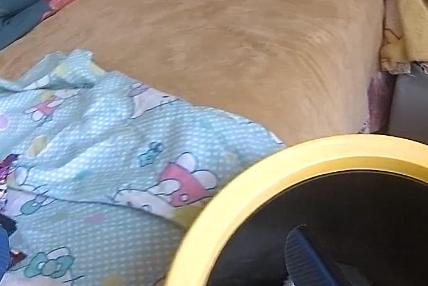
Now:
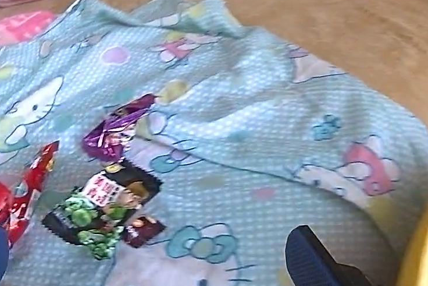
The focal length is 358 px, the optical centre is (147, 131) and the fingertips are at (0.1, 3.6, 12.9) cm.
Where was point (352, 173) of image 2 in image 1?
[162, 190]
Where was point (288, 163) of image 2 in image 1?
[108, 191]
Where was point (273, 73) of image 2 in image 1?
[115, 113]
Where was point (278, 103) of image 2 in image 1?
[114, 140]
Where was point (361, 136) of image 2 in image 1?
[175, 155]
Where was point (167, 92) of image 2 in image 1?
[33, 147]
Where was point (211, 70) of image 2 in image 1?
[67, 122]
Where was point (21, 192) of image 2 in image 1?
out of view
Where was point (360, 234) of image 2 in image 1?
[174, 240]
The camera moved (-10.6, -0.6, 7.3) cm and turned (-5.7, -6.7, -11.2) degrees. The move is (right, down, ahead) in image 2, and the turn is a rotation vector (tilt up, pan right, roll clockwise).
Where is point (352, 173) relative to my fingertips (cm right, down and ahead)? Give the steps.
Match in image 1: (162, 190)
Lens distortion: too large to triangulate
Depth by eye ~ 22.4 cm
Right of the camera ~ 14.6 cm
Down from the camera ~ 3.0 cm
From the fingertips = (right, down, depth) - fingertips = (14.6, 3.0, 22.4) - (0.1, 3.6, 12.9) = (14.5, -0.6, 9.5) cm
Between the fingers? no
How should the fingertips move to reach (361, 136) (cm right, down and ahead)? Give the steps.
Match in image 1: (175, 155)
Lens distortion: too large to triangulate
Depth by eye ~ 24.4 cm
Right of the camera ~ 16.8 cm
Down from the camera ~ 0.3 cm
From the fingertips = (right, down, depth) - fingertips = (16.8, 0.3, 24.4) - (0.1, 3.6, 12.9) = (16.7, -3.3, 11.5) cm
Between the fingers? no
